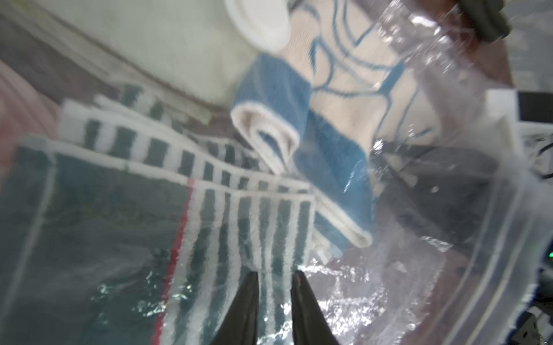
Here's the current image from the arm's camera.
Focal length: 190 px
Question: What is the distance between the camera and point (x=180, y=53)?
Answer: Somewhere near 13.8 cm.

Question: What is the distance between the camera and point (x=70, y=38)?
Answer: Somewhere near 12.4 cm.

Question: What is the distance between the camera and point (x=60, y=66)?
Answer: Somewhere near 12.1 cm.

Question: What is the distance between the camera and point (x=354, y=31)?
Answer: Somewhere near 19.6 cm.

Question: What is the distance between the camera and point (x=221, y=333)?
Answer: Somewhere near 6.0 cm.

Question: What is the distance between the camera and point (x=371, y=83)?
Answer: Somewhere near 20.2 cm.

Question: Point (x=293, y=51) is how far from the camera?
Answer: 14.8 cm.

